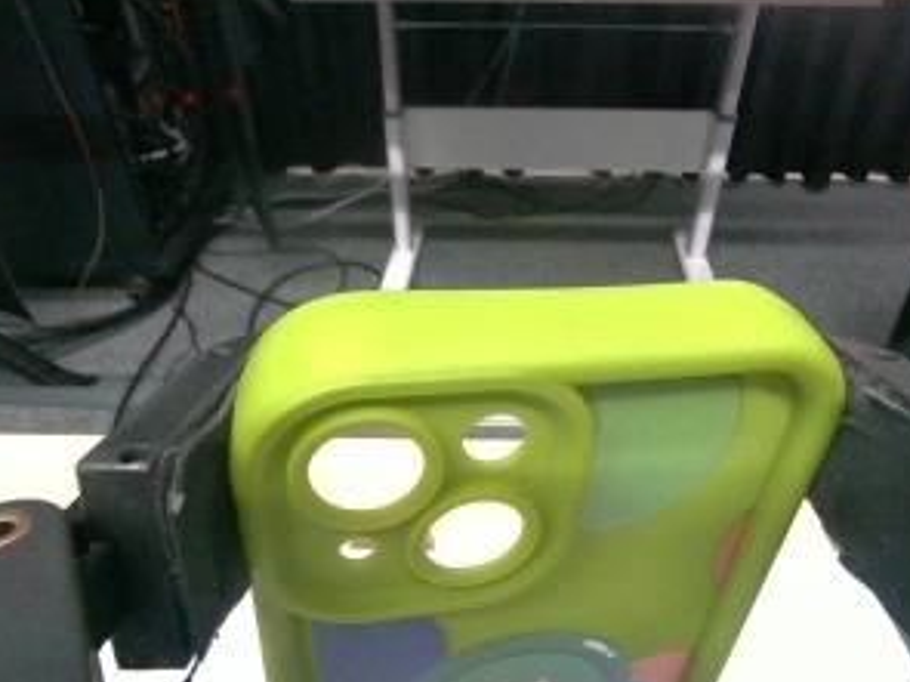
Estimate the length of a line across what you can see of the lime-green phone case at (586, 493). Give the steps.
Actual span ~ 6.9 cm
Endpoints: (235, 493), (803, 493)
Apparent span = 803 - 235 = 568 px
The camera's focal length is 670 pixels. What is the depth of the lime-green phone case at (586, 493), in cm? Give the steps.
Depth = focal length * actual span / apparent span = 670 * 6.9 / 568 = 8.1 cm
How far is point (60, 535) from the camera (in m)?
0.06
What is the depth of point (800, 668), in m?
0.31
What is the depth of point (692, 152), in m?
1.59
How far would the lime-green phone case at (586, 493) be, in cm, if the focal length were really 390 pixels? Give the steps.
Depth = focal length * actual span / apparent span = 390 * 6.9 / 568 = 4.7 cm
